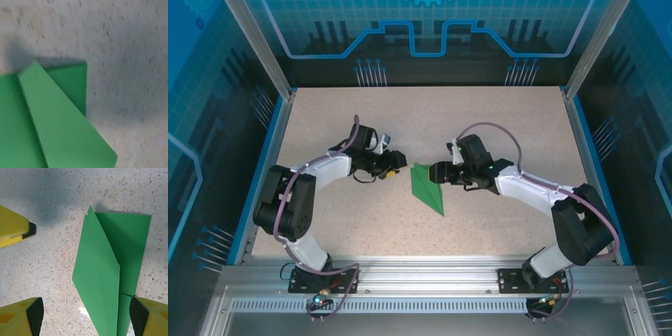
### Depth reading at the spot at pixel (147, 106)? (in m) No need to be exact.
0.34

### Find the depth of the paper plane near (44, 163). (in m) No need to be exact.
0.20

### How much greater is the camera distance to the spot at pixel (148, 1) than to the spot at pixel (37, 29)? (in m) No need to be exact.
0.13

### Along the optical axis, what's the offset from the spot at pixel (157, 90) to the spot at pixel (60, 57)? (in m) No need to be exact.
-0.16

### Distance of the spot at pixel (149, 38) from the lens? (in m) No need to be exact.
0.32

